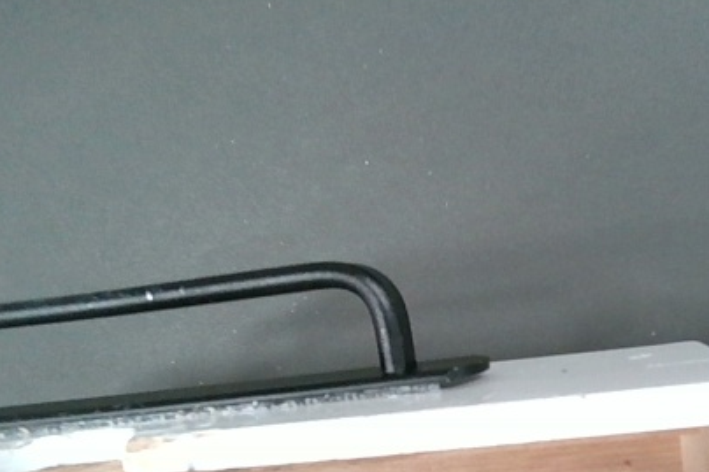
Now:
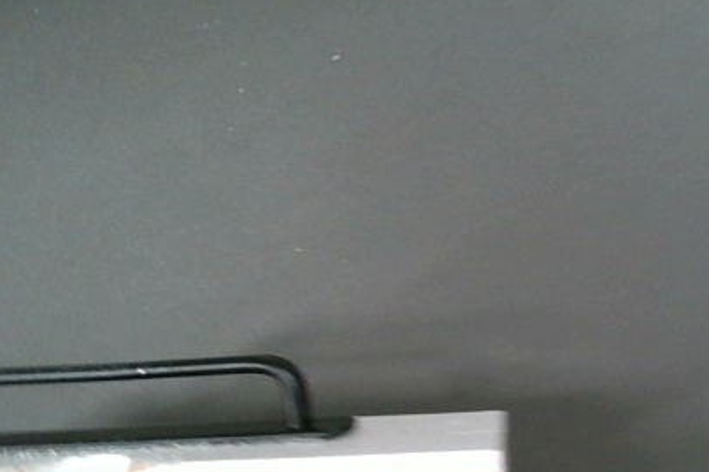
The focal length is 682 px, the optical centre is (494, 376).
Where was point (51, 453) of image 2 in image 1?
[21, 433]
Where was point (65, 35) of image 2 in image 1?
out of view
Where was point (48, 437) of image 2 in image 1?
[19, 412]
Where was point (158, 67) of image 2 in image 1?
out of view
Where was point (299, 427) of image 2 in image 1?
[401, 372]
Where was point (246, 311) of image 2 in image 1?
[303, 251]
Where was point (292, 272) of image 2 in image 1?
[360, 195]
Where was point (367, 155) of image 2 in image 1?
[452, 25]
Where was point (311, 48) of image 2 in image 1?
out of view
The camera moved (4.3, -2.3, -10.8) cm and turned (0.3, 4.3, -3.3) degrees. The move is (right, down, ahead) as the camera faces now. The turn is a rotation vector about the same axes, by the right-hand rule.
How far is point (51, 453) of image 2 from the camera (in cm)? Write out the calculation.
In image 1: (21, 433)
Lens distortion: small
Corrected for the turn = (21, 433) rotated by (-0.3, -4.3, 3.3) degrees = (-62, 410)
Shift in x = -62 − 51 = -113 px
Pixels from centre = -62 − 494 = -556 px
Depth = (focal length × move right − pixels from centre × move ahead) / shift = (682 × 4.3 − (-556) × (-10.8)) / (-113) = (2932.6 − 6004.8) / (-113) = -3072.2 / (-113) = 27.2 cm
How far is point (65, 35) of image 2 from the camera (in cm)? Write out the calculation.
In image 1: out of view, so can't triangulate
Depth ≈ 39.4 cm
